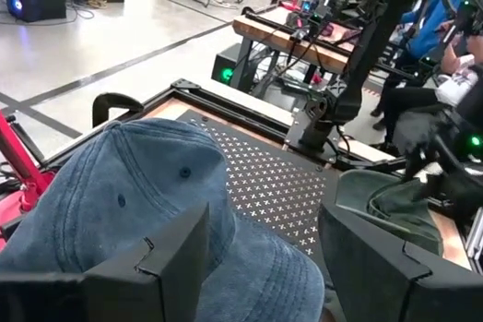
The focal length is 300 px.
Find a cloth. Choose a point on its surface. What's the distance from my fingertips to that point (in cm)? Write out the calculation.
Where the fingertips would meet: at (265, 220), depth: about 11.0 cm
Cloth: at (371, 194), depth: about 61.2 cm
Forward = object depth - fingertip depth = 61.2 - 11.0 = 50.2 cm
Right of the fingertips: about 26.6 cm
Down from the fingertips: about 3.4 cm
Total distance = sqrt(forward^2 + right^2 + down^2) = sqrt(50.2^2 + 26.6^2 + 3.4^2) = 56.9 cm
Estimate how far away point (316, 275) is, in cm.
22.1
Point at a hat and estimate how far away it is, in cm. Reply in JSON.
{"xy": [147, 170], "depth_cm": 23.0}
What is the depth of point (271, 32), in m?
1.548
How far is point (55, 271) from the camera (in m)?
0.161
